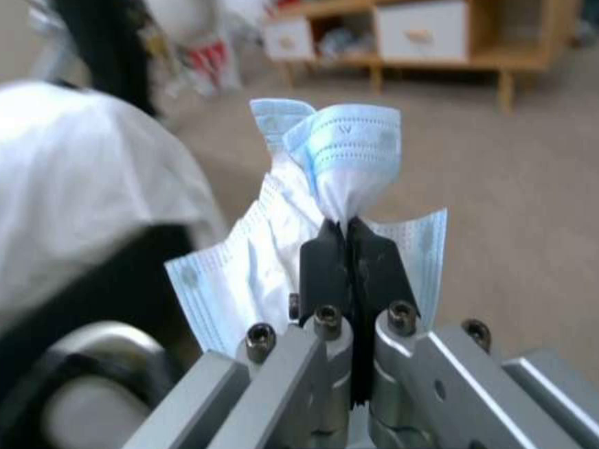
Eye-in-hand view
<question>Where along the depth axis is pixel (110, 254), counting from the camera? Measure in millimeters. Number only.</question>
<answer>718</answer>
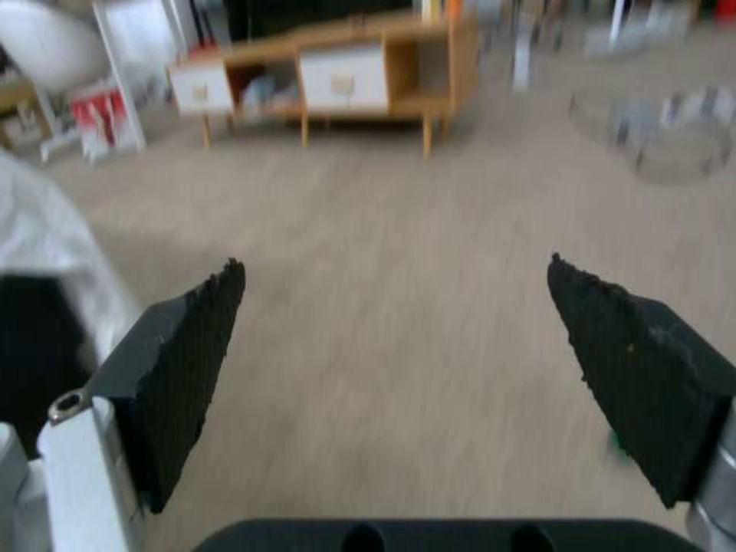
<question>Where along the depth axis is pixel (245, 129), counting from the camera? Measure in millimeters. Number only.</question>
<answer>2444</answer>
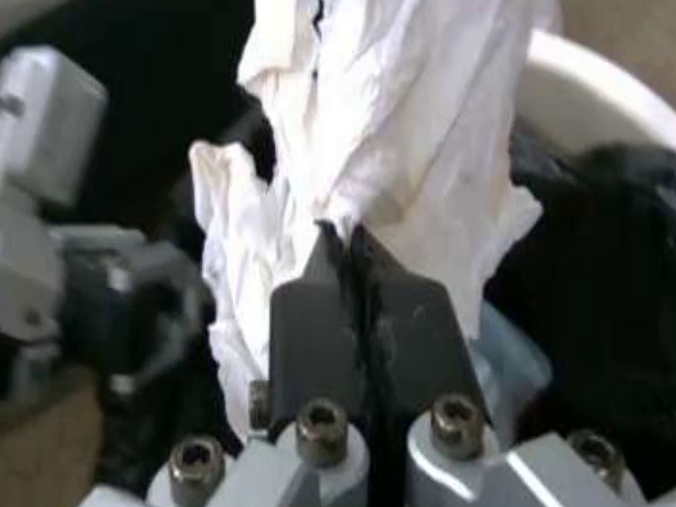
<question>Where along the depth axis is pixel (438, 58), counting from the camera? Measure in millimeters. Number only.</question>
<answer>150</answer>
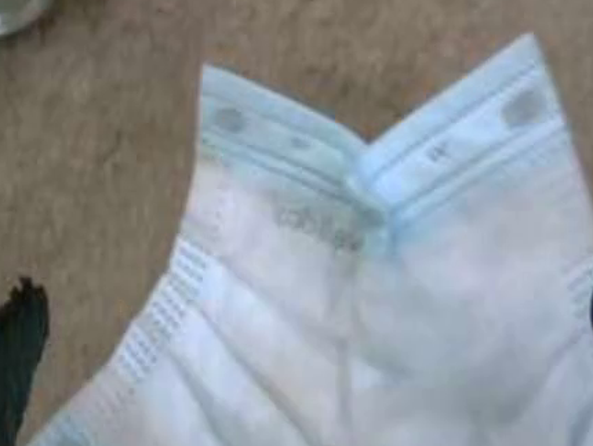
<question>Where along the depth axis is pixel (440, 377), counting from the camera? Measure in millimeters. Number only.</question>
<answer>154</answer>
